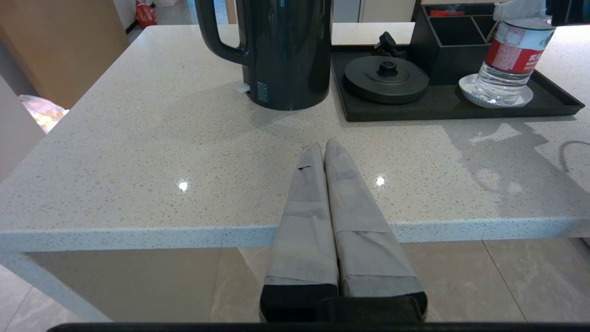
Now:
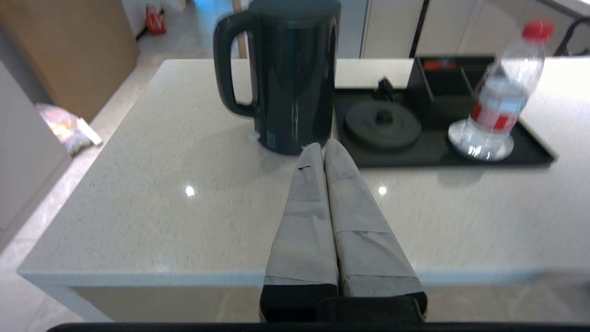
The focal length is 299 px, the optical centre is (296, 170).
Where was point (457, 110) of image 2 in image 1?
[468, 61]
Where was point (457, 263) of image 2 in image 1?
[480, 213]
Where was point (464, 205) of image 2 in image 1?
[482, 155]
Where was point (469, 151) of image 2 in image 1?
[484, 100]
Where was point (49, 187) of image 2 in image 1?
hidden
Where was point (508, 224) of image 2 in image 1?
[534, 172]
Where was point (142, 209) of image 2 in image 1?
[113, 165]
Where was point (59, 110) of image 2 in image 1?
[44, 101]
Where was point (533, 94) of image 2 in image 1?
[547, 50]
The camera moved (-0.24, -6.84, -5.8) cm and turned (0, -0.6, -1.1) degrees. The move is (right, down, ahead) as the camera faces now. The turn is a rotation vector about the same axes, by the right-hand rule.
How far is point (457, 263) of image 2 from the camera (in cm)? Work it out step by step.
In image 1: (480, 213)
Lens distortion: small
Without the rotation = (480, 213) rotated by (0, 0.6, 1.1) degrees = (483, 217)
Parallax in y = 217 - 263 = -46 px
Pixels from centre = 217 - 170 = 47 px
Depth = (focal length * move down - pixels from centre * move ahead) / parallax = (299 * (-6.84) - 47 * (-5.8)) / (-46) = (-2045.16 - (-272.6)) / (-46) = -1772.56 / (-46) = 38.5 cm
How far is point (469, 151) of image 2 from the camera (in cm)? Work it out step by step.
In image 1: (484, 100)
Lens distortion: small
Without the rotation = (484, 100) rotated by (0, 0.6, 1.1) degrees = (490, 103)
Parallax in y = 103 - 151 = -48 px
Pixels from centre = 103 - 170 = -67 px
Depth = (focal length * move down - pixels from centre * move ahead) / parallax = (299 * (-6.84) - (-67) * (-5.8)) / (-48) = (-2045.16 - 388.6) / (-48) = -2433.76 / (-48) = 50.7 cm
